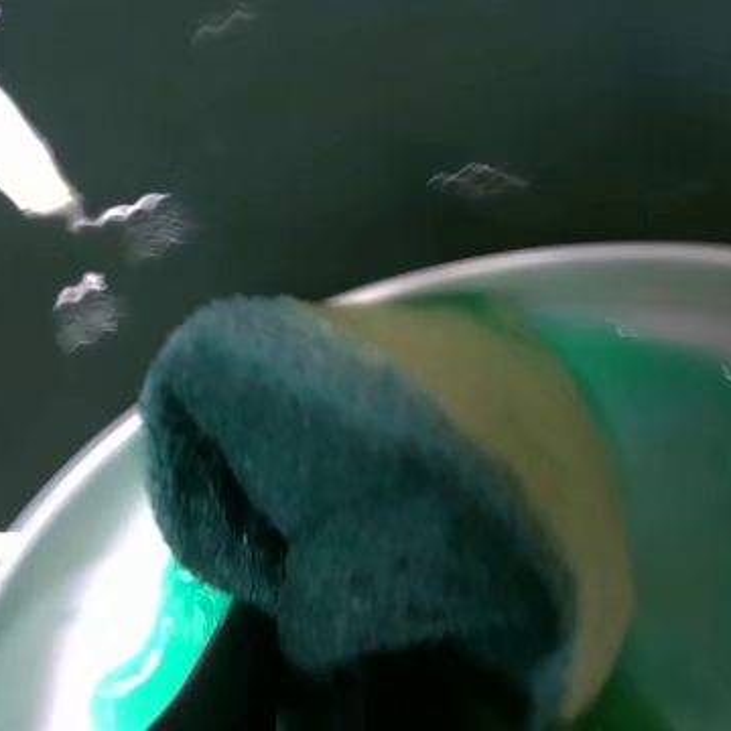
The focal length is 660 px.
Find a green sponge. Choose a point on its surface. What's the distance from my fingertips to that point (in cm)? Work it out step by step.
Where the fingertips would meet: pixel (308, 600), depth ≈ 9.5 cm
Green sponge: pixel (382, 494), depth ≈ 6.9 cm
Forward = object depth - fingertip depth = 6.9 - 9.5 = -2.6 cm
Right of the fingertips ≈ 0.8 cm
Down from the fingertips ≈ -2.0 cm
Total distance = √(forward² + right² + down²) = √((-2.6)² + 0.8² + (-2.0)²) = 3.4 cm
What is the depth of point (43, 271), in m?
0.095
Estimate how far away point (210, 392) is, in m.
0.073
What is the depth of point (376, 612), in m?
0.069
